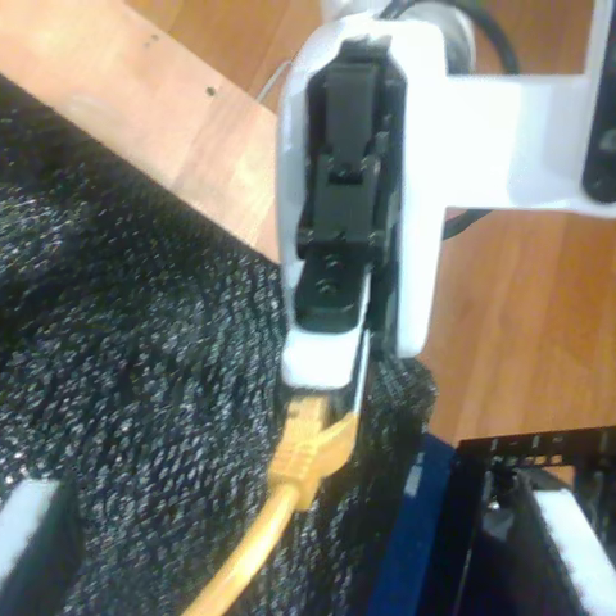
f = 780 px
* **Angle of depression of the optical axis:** 55 deg
